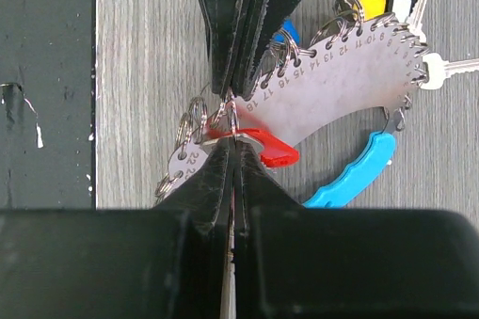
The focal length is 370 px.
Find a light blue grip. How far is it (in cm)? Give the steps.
Position in the image: (367, 167)
Endpoints: (345, 167), (365, 187)
Apparent size = √((365 − 345)² + (187 − 167)²) = 28 px
Actual size ≈ 1.8 cm
Depth = focal length × actual size ÷ apparent size = 370 × 1.8 ÷ 28 = 23.8 cm
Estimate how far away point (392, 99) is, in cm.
22.5
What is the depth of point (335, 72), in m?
0.192
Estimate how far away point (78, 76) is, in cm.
22.0
